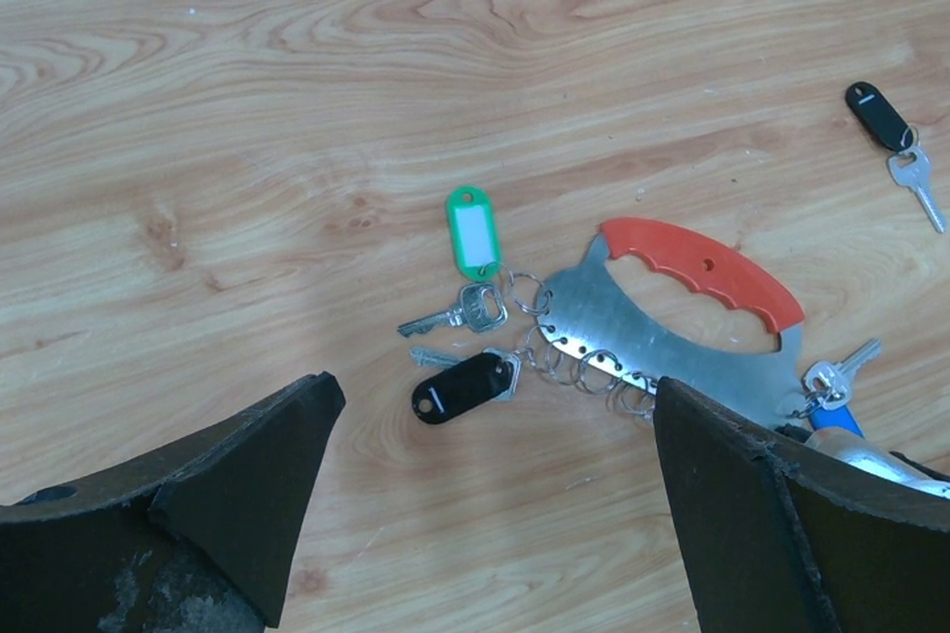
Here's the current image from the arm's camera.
Q: If I wanted my jaws lined up with the green key at (466, 205), how far would I slide sideways (mm)? Roughly is fine.
A: 13 left
Q: Teleop check — nudging the hand 210 mm forward, would it still be short of the green key at (466, 205)? (yes/no)
A: No
Q: Compute the lateral displacement of the black key at (474, 381) from the center of the fingertips. I need it in mm. Roughly is fine.
A: 8 left
Q: Checking: how far is the black key at (474, 381) from my camera right now (mm)? Roughly is fine. Number only.
A: 269
